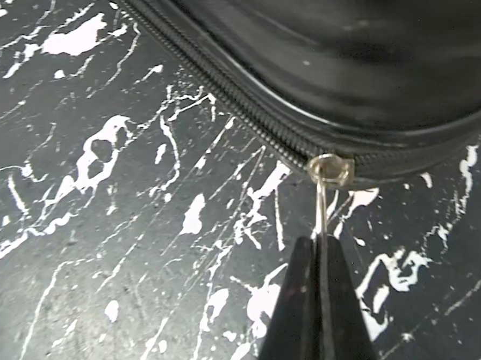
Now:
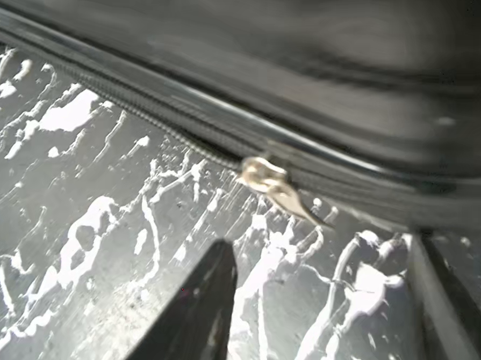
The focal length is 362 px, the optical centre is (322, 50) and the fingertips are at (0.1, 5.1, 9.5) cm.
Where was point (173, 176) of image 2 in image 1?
[190, 100]
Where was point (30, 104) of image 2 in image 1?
[28, 28]
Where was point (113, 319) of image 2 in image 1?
[138, 218]
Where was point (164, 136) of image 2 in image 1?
[179, 65]
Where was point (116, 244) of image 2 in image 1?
[135, 156]
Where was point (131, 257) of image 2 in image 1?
[152, 167]
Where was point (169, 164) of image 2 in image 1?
[186, 90]
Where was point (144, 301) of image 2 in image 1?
[168, 202]
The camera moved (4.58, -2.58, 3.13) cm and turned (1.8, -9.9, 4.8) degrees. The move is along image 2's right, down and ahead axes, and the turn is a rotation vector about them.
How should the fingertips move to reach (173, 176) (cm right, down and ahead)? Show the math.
Match in image 1: (190, 100)
Lens distortion: small
With the camera's turn undone = (190, 100) rotated by (-1.8, 9.9, -4.8) degrees = (262, 117)
Disparity in x = 262 − 173 = 89 px
Pixels from centre = 262 − 322 = -60 px
Depth = (focal length × move right − pixels from centre × move ahead) / disparity = (362 × 4.58 − (-60) × 3.13) / 89 = (1657.96 − (-187.8)) / 89 = 1845.76 / 89 = 20.7 cm
Right of the camera ≈ -8.6 cm
Down from the camera ≈ 6.7 cm
Offset = (right, down, depth) − fingertips = (-8.6, 6.7, 20.7) − (0.1, 5.1, 9.5) = (-8.7, 1.6, 11.2) cm
If I closed now, would that point be between the fingertips? no
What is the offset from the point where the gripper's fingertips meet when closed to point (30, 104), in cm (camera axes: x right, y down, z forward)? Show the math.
Match in image 1: (28, 28)
Lens distortion: small
With the camera's turn undone = (28, 28) rotated by (-1.8, 9.9, -4.8) degrees = (120, 61)
Disparity in x = 120 − 30 = 90 px
Pixels from centre = 120 − 322 = -202 px
Depth = (focal length × move right − pixels from centre × move ahead) / disparity = (362 × 4.58 − (-202) × 3.13) / 90 = (1657.96 − (-632.26)) / 90 = 2290.22 / 90 = 25.4 cm
Right of the camera ≈ -20.5 cm
Down from the camera ≈ 3.5 cm
Offset = (right, down, depth) − fingertips = (-20.5, 3.5, 25.4) − (0.1, 5.1, 9.5) = (-20.6, -1.6, 15.9) cm
If I closed now, would that point be between the fingertips? no
